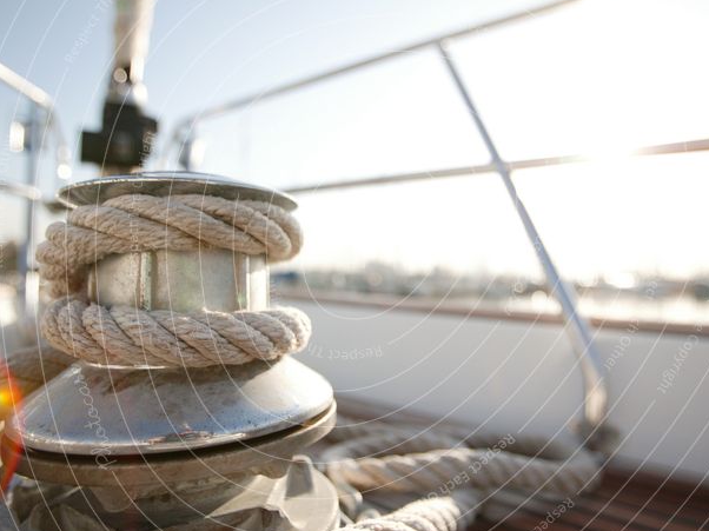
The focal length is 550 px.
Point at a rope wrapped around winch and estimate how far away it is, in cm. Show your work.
Position in the image: (165, 324)
Edge pixels: (42, 277), (306, 317)
Apparent size = √((306 − 42)² + (317 − 277)²) = 267 px
Actual size ≈ 17.5 cm
Depth = focal length × actual size / apparent size = 550 × 17.5 / 267 = 36.0 cm
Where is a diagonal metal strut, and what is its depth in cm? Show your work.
Position in the image: (552, 274)
Edge pixels: (439, 41), (602, 426)
Apparent size = √((602 − 439)² + (426 − 41)²) = 418 px
Actual size ≈ 48.7 cm
Depth = focal length × actual size / apparent size = 550 × 48.7 / 418 = 64.1 cm
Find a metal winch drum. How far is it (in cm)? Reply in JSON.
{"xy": [174, 416], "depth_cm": 34.9}
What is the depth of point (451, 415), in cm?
78.9
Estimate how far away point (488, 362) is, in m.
0.778
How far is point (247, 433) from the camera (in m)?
0.352
